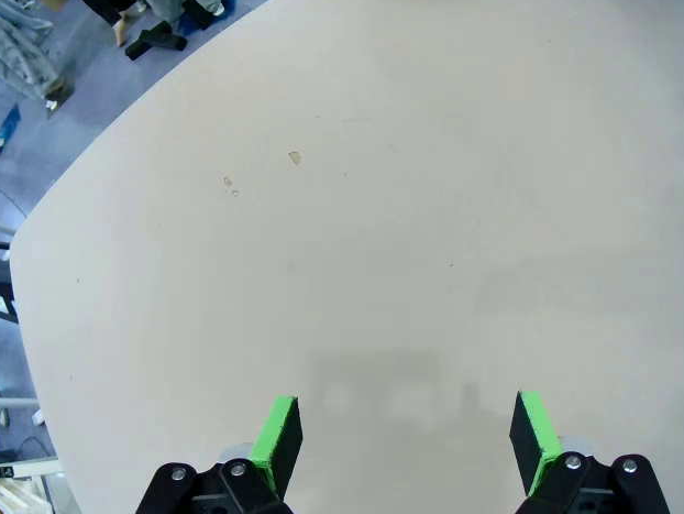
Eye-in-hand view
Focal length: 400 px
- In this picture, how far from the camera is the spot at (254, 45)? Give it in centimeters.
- About 32.9 centimeters from the camera.
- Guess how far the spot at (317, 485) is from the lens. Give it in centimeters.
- 23.5 centimeters.
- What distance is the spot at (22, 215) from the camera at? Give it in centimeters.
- About 175.4 centimeters.
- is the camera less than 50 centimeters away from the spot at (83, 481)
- yes
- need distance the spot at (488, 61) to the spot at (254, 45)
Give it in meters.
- About 0.209 meters apart.
